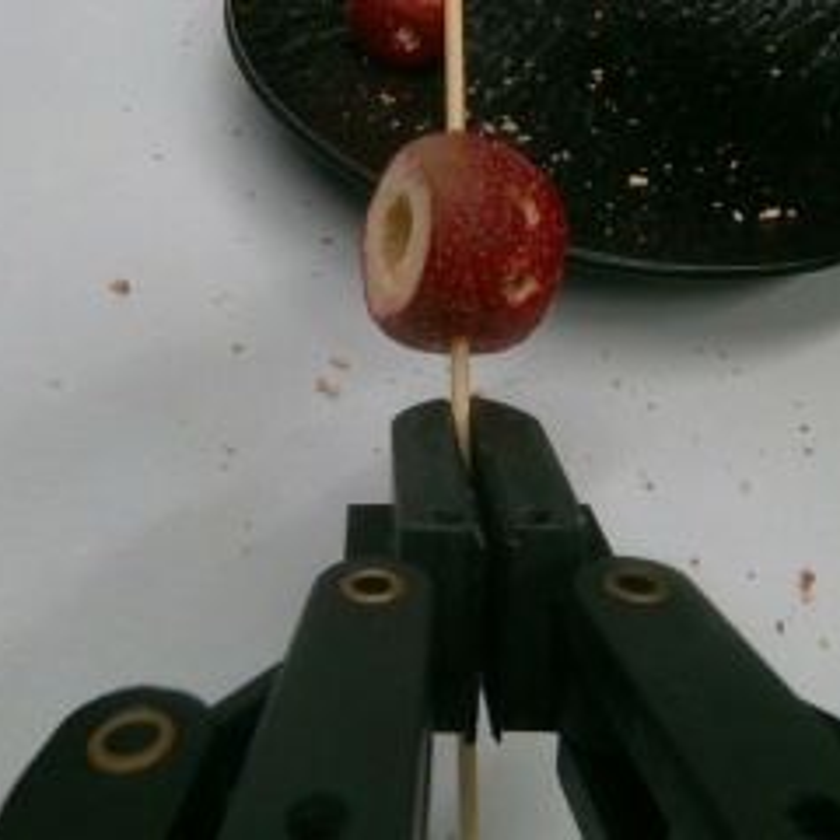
1. To grab the black round plate at pixel (x=743, y=131), should the gripper move toward the right or left side of the image?
right
2. Because of the black round plate at pixel (x=743, y=131), which side of the frame is the safe lane, right or left?
left
